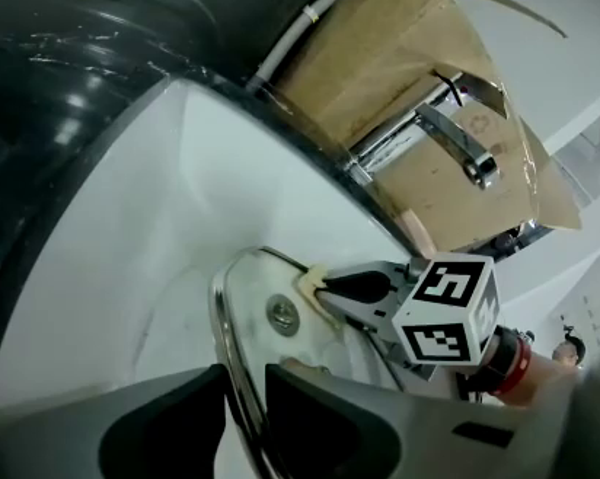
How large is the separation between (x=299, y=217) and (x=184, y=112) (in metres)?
0.163

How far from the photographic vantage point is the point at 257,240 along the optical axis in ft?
0.876

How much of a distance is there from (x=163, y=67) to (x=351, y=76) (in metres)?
0.249

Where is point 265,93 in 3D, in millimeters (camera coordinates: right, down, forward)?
(-26, -139, 191)

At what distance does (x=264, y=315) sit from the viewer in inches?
9.57

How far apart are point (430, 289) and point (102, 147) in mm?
230

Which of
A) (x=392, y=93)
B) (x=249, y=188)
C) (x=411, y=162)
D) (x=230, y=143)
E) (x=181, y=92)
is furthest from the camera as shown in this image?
(x=411, y=162)

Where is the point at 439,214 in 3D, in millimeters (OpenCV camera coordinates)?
(281, -52, 435)

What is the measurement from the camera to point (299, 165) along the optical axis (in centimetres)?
21.7

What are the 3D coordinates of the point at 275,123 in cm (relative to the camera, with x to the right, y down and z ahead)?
(-1.7, -9.8, 17.6)

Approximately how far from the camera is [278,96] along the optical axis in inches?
8.69

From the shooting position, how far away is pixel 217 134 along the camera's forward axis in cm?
17.4

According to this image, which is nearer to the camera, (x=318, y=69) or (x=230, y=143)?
(x=230, y=143)

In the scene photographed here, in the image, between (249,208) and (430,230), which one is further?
(430,230)

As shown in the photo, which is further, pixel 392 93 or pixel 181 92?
pixel 392 93

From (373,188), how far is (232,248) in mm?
203

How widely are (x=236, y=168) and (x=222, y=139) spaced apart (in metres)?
0.031

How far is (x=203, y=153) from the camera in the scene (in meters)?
0.180

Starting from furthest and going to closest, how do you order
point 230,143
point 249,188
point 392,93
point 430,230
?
point 430,230 → point 392,93 → point 249,188 → point 230,143

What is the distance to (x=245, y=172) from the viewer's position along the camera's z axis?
206 millimetres

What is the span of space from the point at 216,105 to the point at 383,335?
0.839ft

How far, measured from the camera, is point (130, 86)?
60 millimetres

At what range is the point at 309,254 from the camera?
30.8 cm
